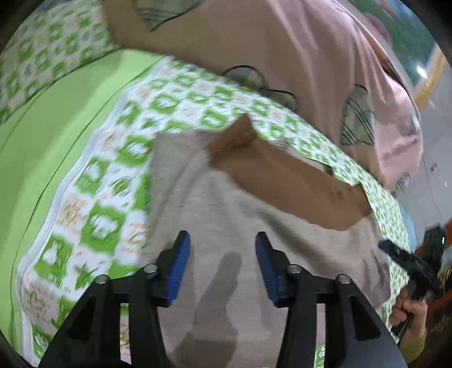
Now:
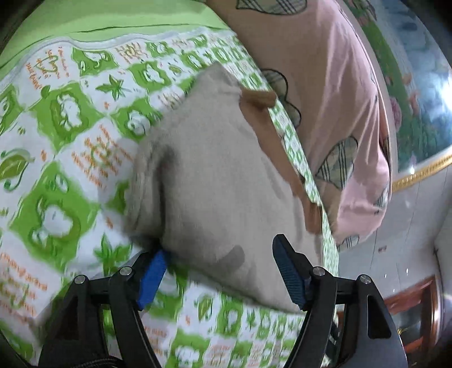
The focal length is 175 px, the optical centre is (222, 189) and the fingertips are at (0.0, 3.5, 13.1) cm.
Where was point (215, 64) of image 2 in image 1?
[160, 137]
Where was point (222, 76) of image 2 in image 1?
[176, 145]
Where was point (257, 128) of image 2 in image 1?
[249, 171]
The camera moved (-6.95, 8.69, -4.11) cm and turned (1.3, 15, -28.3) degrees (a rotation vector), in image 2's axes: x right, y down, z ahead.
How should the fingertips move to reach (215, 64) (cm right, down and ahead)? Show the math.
In image 1: (160, 137)
Lens distortion: significant, but it mostly cancels in the depth
Corrected for the turn = (160, 137) rotated by (-1.3, -15, 28.3) degrees = (142, 98)
Disparity in x = 142 - 215 = -73 px
Pixels from centre = 142 - 222 = -80 px
Depth = (focal length * move right - pixels from centre * move ahead) / disparity = (175 * (-6.95) - (-80) * (-4.11)) / (-73) = (-1216.25 - 328.8) / (-73) = -1545.05 / (-73) = 21.2 cm
Right of the camera ~ -1.0 cm
Down from the camera ~ -18.7 cm
Offset = (right, down, depth) - fingertips = (-1.0, -18.7, 21.2) - (0.0, 3.5, 13.1) = (-1.0, -22.2, 8.1) cm
Between the fingers? no
